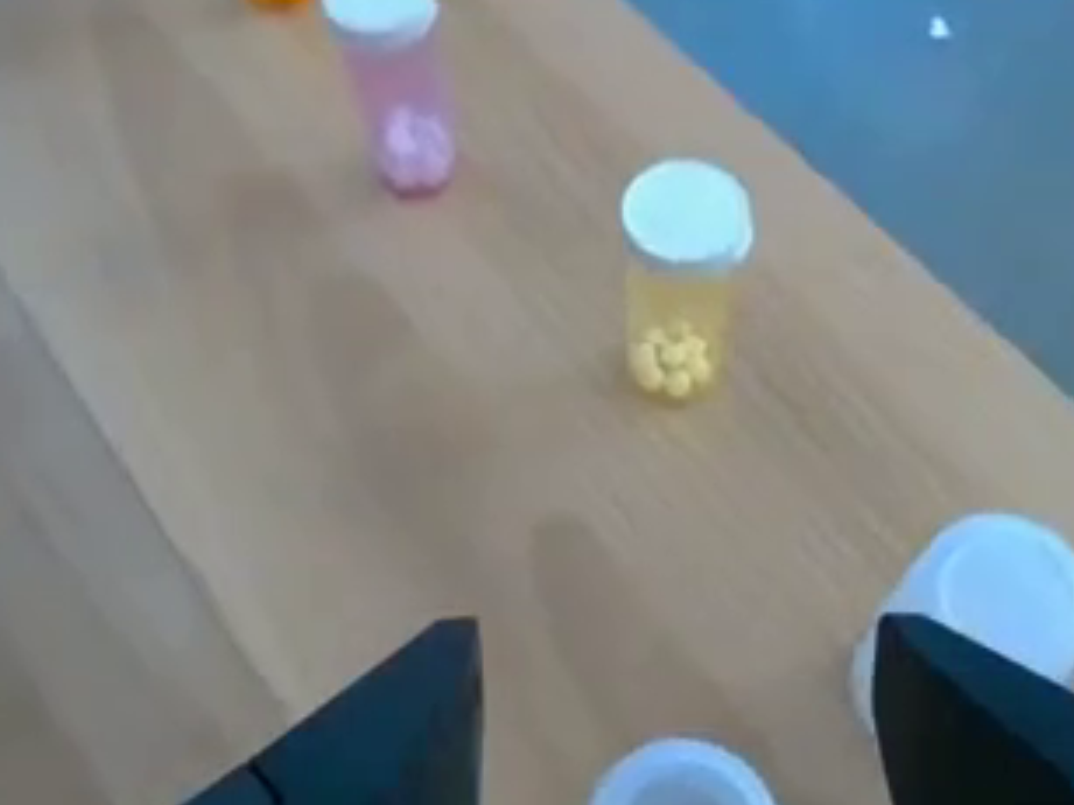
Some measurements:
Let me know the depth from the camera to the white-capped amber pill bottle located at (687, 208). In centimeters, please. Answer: 23.4 cm
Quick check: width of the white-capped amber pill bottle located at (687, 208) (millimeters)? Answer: 23 mm
